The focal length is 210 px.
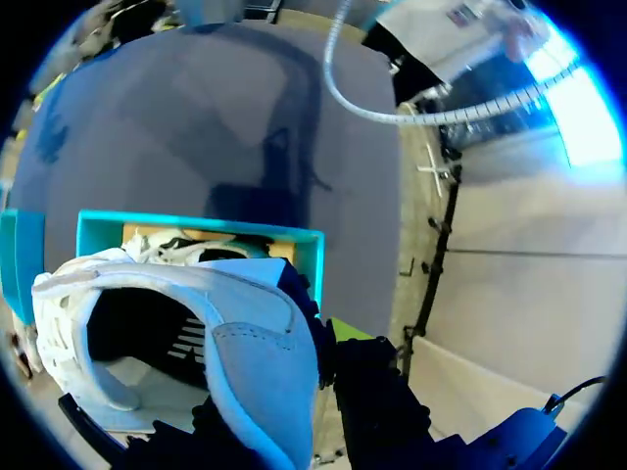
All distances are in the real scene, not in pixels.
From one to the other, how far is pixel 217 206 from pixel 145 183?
0.17 metres

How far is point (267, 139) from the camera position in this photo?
36.8 centimetres

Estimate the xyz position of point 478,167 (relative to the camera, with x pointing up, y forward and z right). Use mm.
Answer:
(594, 1223, 1375)

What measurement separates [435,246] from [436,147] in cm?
91.2

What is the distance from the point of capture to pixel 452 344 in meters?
0.99

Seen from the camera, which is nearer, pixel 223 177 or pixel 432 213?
pixel 223 177

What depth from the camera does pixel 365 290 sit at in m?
0.42

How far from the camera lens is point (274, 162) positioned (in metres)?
0.37

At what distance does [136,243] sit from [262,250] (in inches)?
8.16

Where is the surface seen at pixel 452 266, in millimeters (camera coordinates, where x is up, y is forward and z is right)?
(-197, 1258, 1023)

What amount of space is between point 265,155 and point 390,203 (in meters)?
0.28

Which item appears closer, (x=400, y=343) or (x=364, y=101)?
(x=364, y=101)

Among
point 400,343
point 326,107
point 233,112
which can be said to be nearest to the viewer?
point 233,112

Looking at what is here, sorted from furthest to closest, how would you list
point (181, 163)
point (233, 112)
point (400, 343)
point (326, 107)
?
point (400, 343), point (326, 107), point (233, 112), point (181, 163)

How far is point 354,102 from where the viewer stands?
421mm

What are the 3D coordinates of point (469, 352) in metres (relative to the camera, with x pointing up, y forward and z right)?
(-0.669, 0.829, 0.941)

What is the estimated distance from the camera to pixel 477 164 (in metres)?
1.24

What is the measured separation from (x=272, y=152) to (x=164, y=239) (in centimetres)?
25.3

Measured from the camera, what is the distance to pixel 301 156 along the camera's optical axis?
15.19 inches

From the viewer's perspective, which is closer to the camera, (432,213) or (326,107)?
(326,107)

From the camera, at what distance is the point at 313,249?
10.25 inches

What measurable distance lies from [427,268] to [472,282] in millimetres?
414

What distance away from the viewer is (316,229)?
1.287 feet
